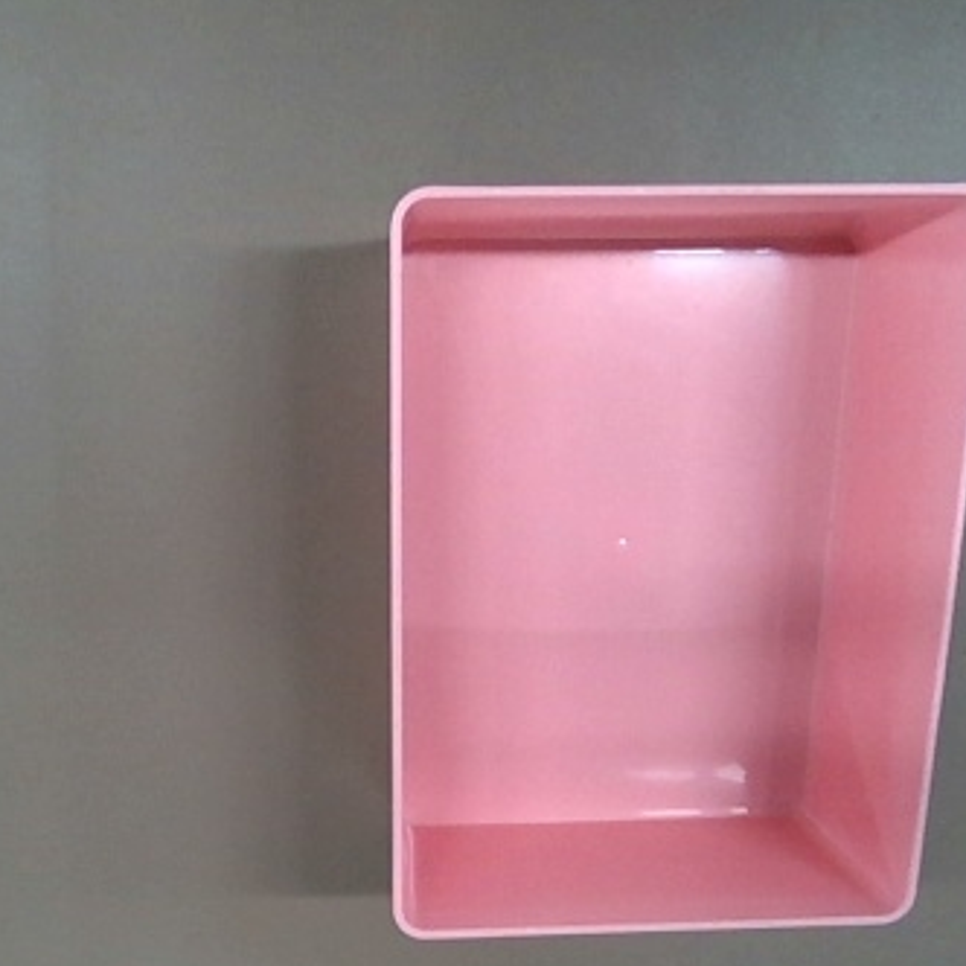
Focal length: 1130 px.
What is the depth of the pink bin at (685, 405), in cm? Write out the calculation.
Physical size ≈ 25.2 cm
Opposite edges: (395, 562), (957, 559)
Size in the image = sqrt((957 - 395)^2 + (562 - 559)^2) = 562 px
Distance from the camera = focal length * physical size / size in the image = 1130 * 25.2 / 562 = 50.7 cm
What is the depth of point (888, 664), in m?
0.52
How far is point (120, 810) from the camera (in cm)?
59.7
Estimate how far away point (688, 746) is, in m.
0.60
